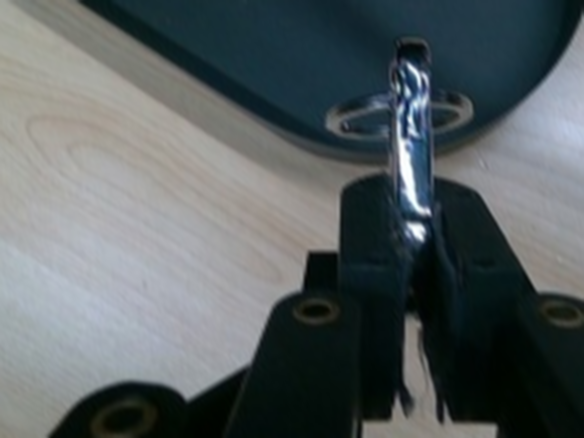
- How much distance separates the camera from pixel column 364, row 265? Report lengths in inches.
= 3.1
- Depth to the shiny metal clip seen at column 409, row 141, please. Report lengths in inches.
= 3.3
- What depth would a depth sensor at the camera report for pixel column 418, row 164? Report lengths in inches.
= 3.4
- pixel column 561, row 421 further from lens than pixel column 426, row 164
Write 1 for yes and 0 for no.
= 0
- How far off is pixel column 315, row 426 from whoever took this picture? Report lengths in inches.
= 2.2
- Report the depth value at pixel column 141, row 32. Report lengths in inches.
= 9.5
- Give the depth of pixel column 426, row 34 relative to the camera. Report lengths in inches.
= 8.7
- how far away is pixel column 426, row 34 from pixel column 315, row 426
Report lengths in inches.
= 7.8
